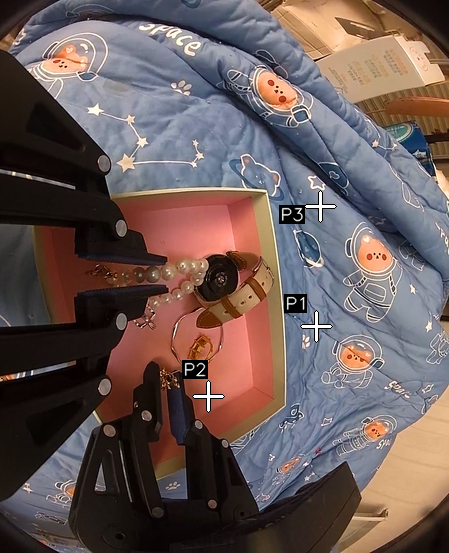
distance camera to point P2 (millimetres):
183
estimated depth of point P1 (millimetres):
251
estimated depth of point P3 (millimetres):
201
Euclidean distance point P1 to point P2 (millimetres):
162
